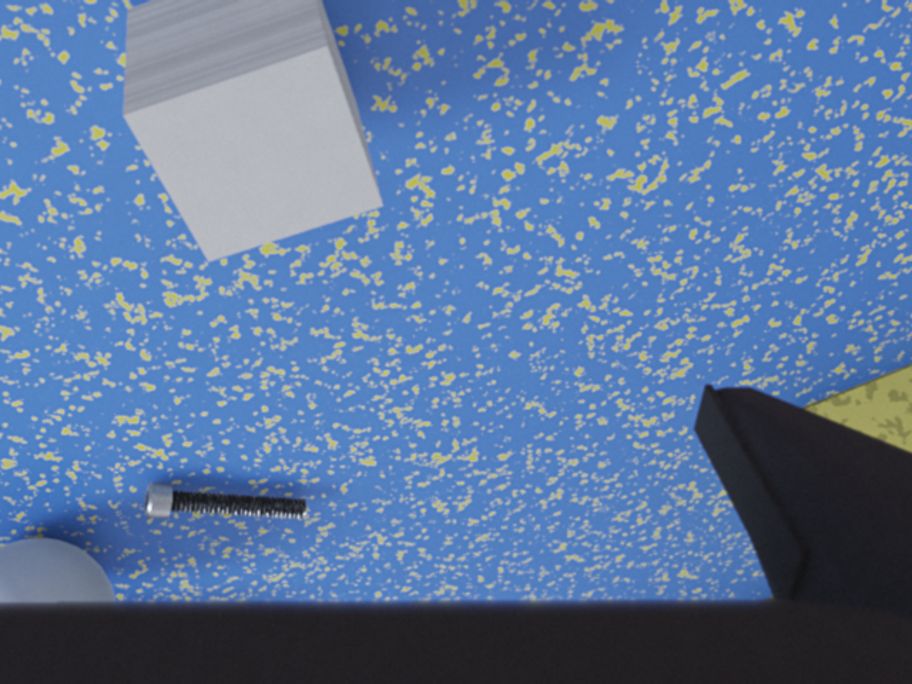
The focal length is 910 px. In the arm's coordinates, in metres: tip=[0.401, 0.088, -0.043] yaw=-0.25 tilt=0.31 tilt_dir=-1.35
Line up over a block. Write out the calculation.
Block: at (247, 118)
Where the gripper would land: (302, 143)
Error right in the image ≈ -0.008 m
Error up in the image ≈ 0.005 m
Image right, in the arm's axes = (cos(yaw), sin(yaw)) = (cos(-0.25), sin(-0.25)) = (0.969, -0.247)
Image up, in the arm's axes = (-sin(yaw), cos(yaw)) = (0.247, 0.969)
Move = error right · image right + error up · image up = -0.008 · (0.969, -0.247) + 0.005 · (0.247, 0.969) = (-0.007, 0.007) m
Goal = tip + move = (0.401, 0.088) + (-0.007, 0.007) = (0.394, 0.095) m
Length of the move = √((-0.007)² + 0.007²) = 0.010 m
Already lined up (within 0.02 m)? 0.010 < 0.02, so yes
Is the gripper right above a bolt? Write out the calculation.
Bolt: at (213, 502)
Where the gripper would land: (302, 143)
Error right in the image ≈ -0.027 m
Error up in the image ≈ -0.131 m
Image right, in the arm's axes = (cos(yaw), sin(yaw)) = (cos(-0.25), sin(-0.25)) = (0.969, -0.247)
Image up, in the arm's axes = (-sin(yaw), cos(yaw)) = (0.247, 0.969)
Move = error right · image right + error up · image up = -0.027 · (0.969, -0.247) + (-0.131) · (0.247, 0.969) = (-0.059, -0.120) m
Goal = tip + move = (0.401, 0.088) + (-0.059, -0.120) = (0.342, -0.032) m
Length of the move = √((-0.059)² + (-0.120)²) = 0.134 m
Lined up (within 0.02 m)? 0.134 ≥ 0.02, so no
